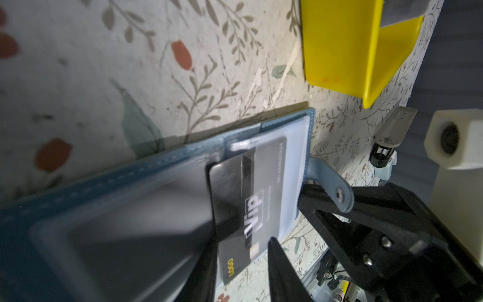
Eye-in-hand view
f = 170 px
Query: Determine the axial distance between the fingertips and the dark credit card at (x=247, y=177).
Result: 1.6 centimeters
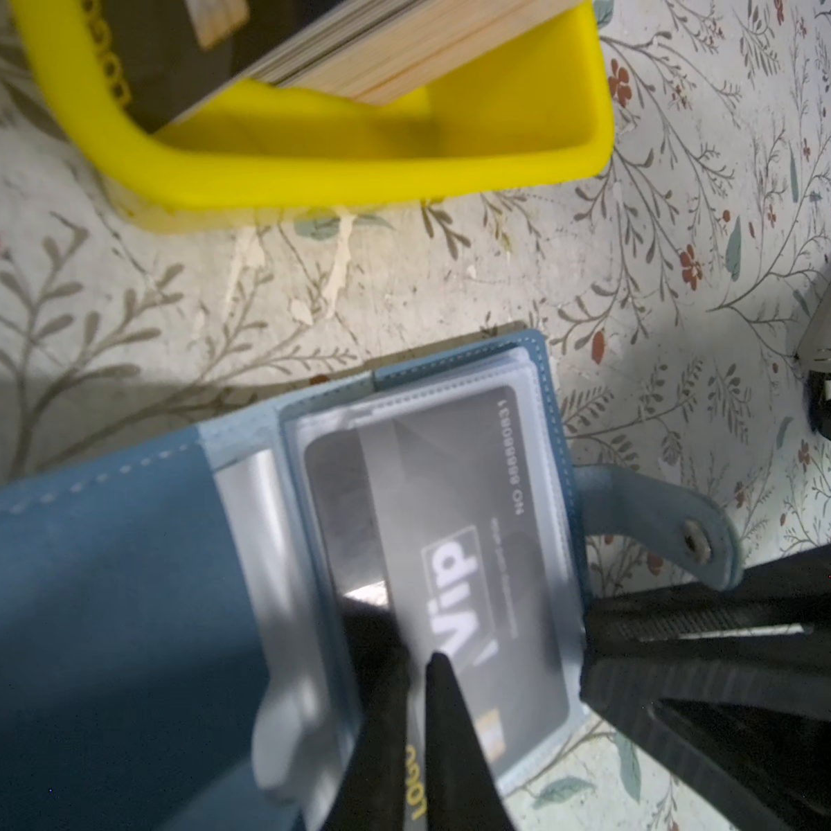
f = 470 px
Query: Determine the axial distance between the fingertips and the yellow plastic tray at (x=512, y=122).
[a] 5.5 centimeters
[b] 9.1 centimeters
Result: [a]
